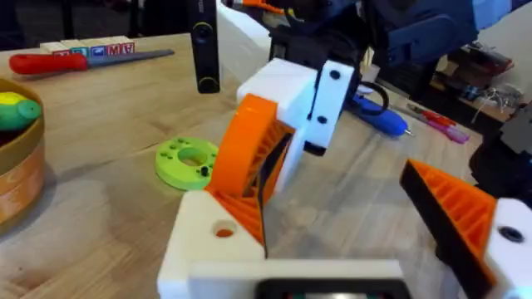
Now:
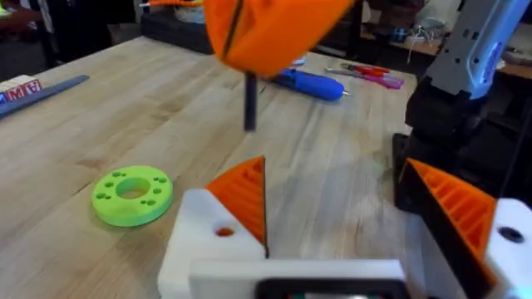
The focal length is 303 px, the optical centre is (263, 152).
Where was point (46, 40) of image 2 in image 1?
[135, 14]
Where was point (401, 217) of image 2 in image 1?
[440, 268]
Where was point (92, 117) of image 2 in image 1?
[170, 88]
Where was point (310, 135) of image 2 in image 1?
[364, 162]
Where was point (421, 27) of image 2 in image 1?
[495, 91]
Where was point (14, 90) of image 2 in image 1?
[113, 47]
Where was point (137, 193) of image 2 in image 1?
[194, 163]
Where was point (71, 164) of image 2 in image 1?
[145, 122]
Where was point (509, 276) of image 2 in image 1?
on the gripper
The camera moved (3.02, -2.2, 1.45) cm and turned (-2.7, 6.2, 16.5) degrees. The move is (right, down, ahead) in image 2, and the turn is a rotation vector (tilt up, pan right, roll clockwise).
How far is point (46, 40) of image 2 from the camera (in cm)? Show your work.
Same point in image 1: (135, 14)
Lens distortion: small
With the camera's turn undone = (135, 14) rotated by (2.7, -6.2, -16.5) degrees = (52, 38)
Disparity in x = 52 - 46 = 6 px, too small to triangulate
Depth by eye ~ 233.3 cm
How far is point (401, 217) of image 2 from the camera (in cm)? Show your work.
Same point in image 1: (440, 268)
Lens distortion: small
With the camera's turn undone = (440, 268) rotated by (2.7, -6.2, -16.5) degrees = (418, 200)
Disparity in x = 418 - 401 = 17 px
Pixels from centre = 418 - 263 = 155 px
Depth = (focal length * move right - pixels from centre * move ahead) / disparity = (303 * 3.02 - 155 * 1.45) / 17 = (915.06 - 224.75) / 17 = 690.31 / 17 = 40.6 cm
